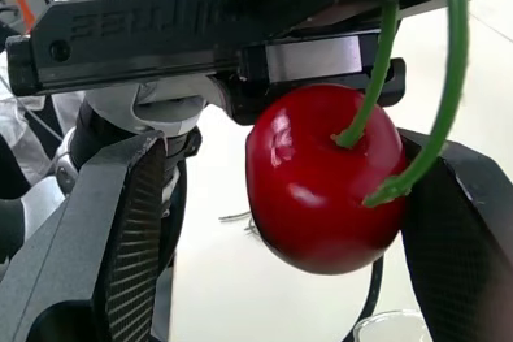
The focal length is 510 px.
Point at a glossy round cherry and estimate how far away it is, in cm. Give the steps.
Location: (313, 176)
Endpoints: (326, 85), (326, 273)
Size in pixels = 273 - 85 = 188 px
Actual size ≈ 3.1 cm
Distance from the camera = focal length * actual size / size in pixels = 510 * 3.1 / 188 = 8.4 cm
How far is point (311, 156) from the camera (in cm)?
8.0
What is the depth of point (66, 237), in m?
0.061
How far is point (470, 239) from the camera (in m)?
0.066
